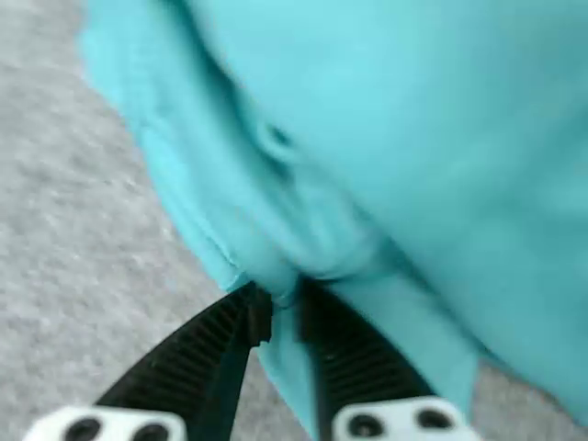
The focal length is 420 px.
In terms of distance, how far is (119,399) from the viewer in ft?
0.268

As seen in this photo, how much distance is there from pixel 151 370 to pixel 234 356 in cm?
2.0

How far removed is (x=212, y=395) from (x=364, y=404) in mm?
30

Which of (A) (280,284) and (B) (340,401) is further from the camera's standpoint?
(A) (280,284)

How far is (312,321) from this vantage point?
107mm

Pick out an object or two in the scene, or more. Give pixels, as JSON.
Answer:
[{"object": "teal shirt", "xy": [367, 138]}]

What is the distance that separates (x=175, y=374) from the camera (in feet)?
0.290

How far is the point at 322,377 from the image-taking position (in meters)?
0.088

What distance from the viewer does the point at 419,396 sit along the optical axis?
0.271 ft

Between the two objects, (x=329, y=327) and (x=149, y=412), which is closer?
(x=149, y=412)

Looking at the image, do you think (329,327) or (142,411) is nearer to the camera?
(142,411)

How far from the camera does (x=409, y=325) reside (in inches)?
4.98

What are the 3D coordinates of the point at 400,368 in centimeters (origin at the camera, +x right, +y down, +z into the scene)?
(2.5, 3.3, 9.0)

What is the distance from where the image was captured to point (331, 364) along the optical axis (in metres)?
0.091

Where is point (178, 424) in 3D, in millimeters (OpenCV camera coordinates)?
(-18, 36, 73)

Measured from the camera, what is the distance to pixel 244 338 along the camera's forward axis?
108mm

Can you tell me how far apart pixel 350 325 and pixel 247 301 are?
0.028 meters
